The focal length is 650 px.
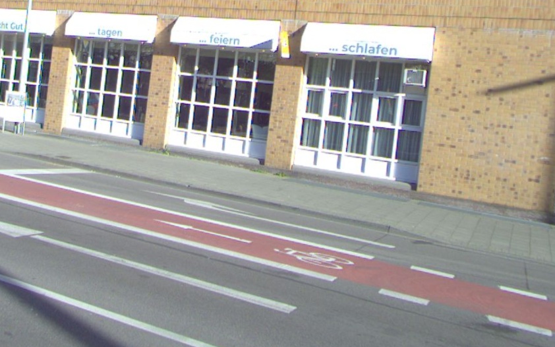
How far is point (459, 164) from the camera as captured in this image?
16.4 metres

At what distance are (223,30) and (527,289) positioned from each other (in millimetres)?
11175

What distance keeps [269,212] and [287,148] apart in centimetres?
554

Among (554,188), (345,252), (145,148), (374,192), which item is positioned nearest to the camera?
(345,252)

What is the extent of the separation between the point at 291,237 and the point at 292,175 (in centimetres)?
799

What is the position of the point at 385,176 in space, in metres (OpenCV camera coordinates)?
(2.59, 0.03, 17.22)

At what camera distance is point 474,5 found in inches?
636

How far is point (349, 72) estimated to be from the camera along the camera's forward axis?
1758 cm

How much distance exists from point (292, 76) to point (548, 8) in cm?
593

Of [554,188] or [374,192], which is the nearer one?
[554,188]

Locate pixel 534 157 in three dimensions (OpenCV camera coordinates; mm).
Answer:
(5534, -387, 15933)

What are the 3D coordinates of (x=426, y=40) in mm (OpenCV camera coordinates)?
(3426, -3050, 16246)

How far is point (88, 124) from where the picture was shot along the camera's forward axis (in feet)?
66.0

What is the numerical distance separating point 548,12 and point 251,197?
25.9 ft

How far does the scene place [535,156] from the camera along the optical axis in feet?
52.3

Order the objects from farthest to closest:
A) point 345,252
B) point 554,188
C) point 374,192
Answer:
point 374,192, point 554,188, point 345,252

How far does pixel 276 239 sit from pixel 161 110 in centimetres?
1046

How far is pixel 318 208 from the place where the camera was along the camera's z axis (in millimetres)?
13126

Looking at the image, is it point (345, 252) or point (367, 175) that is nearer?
point (345, 252)

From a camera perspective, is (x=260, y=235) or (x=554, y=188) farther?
(x=554, y=188)

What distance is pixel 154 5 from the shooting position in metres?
18.9

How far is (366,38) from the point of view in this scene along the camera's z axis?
16.7 m

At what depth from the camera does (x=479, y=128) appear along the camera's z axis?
16251mm
